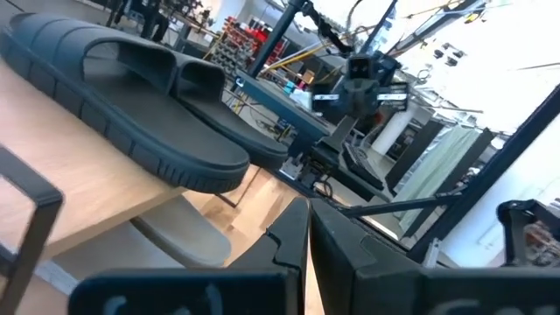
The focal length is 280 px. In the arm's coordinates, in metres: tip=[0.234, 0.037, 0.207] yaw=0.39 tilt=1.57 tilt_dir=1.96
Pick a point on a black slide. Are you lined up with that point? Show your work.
Black slide: at (103, 71)
Where the gripper would land if lowered straight down: below the image
Error right in the image ~ -0.173 m
Error up in the image ~ 0.175 m
Image right, in the arm's axes = (cos(yaw), sin(yaw)) = (cos(0.39), sin(0.39)) = (0.925, 0.380)
Image up, in the arm's axes = (-sin(yaw), cos(yaw)) = (-0.380, 0.925)
Move = error right * image right + error up * image up = -0.173 * (0.925, 0.380) + 0.175 * (-0.380, 0.925) = (-0.227, 0.096) m
New position = tip + move = (0.234, 0.037) + (-0.227, 0.096) = (0.007, 0.133) m
Length of the move = sqrt((-0.227)**2 + 0.096**2) = 0.246 m
Lined up (within 0.02 m)? 0.246 >= 0.02, so no
